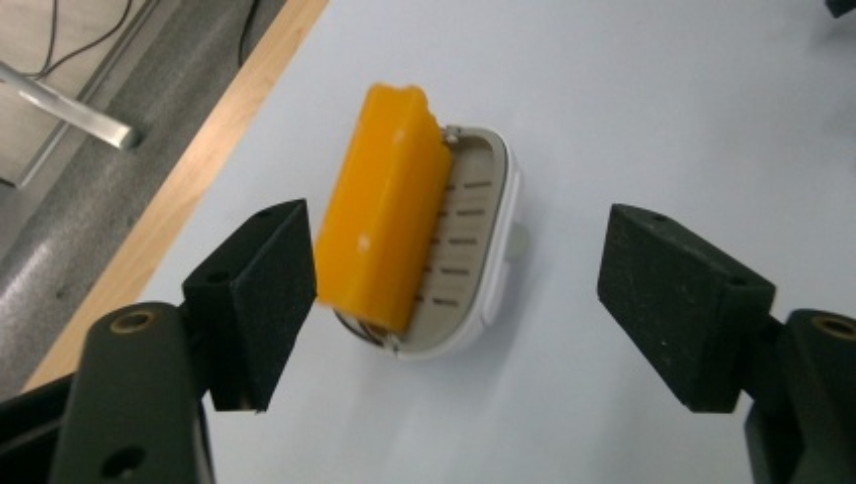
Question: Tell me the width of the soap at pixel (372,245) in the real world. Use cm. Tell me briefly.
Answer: 5.7 cm

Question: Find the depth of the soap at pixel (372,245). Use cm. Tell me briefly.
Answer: 20.5 cm from the camera.

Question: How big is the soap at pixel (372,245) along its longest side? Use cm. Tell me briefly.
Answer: Best guess, 11.4 cm.

